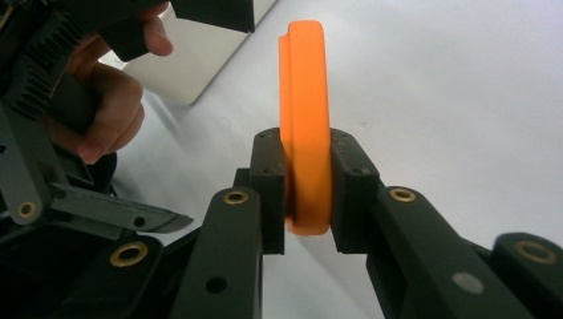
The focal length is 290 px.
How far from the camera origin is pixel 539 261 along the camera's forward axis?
0.055m

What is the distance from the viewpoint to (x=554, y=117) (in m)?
0.185

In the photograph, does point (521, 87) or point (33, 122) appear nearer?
point (33, 122)

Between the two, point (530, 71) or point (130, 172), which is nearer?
point (530, 71)

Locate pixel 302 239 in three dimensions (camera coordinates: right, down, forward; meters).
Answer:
(0.018, 0.068, 0.243)

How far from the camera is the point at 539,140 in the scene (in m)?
0.185

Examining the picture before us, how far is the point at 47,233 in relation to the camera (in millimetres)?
97

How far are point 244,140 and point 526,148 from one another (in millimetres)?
226

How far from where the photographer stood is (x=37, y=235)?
3.78 inches

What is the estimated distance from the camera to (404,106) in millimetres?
231

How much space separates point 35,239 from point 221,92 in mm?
256

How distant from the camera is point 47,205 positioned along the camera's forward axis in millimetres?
96

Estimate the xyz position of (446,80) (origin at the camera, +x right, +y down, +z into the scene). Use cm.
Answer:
(12.8, -6.1, 22.1)

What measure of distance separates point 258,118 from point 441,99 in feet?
0.540

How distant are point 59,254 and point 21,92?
0.205 ft

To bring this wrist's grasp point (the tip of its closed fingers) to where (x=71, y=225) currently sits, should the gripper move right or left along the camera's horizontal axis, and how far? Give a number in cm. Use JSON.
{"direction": "left", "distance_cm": 8.2}

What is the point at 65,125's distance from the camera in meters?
0.158

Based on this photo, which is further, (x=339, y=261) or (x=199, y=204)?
(x=199, y=204)

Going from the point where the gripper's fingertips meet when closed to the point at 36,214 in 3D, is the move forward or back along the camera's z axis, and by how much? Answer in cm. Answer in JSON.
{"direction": "back", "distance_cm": 2.0}

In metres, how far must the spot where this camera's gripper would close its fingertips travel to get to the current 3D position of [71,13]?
0.117

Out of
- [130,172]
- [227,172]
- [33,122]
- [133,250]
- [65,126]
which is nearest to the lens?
[133,250]

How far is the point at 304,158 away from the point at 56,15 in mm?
117

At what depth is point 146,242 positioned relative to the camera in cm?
6.5

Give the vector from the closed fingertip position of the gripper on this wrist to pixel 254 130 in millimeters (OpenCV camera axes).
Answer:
(-36, -35, 182)

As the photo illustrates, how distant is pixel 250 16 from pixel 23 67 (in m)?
0.092

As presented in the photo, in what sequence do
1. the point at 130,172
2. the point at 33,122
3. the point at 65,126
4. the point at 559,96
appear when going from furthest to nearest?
the point at 130,172 > the point at 559,96 > the point at 65,126 > the point at 33,122

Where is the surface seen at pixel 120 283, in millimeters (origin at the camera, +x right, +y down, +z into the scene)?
(-29, 22, 51)
